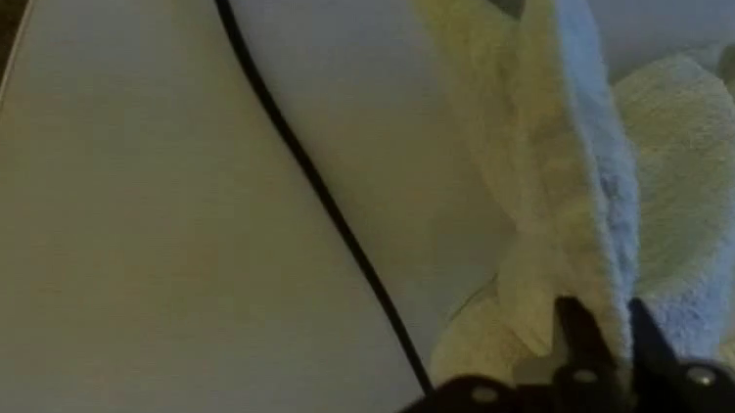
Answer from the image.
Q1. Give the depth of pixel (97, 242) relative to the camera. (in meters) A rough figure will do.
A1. 0.40

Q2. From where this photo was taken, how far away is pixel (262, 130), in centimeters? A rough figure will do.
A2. 36

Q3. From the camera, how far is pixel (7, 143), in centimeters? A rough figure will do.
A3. 38

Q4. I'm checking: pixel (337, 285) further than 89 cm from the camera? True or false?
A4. False

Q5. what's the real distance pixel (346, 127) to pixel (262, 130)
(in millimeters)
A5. 41

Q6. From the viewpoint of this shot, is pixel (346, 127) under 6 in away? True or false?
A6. False

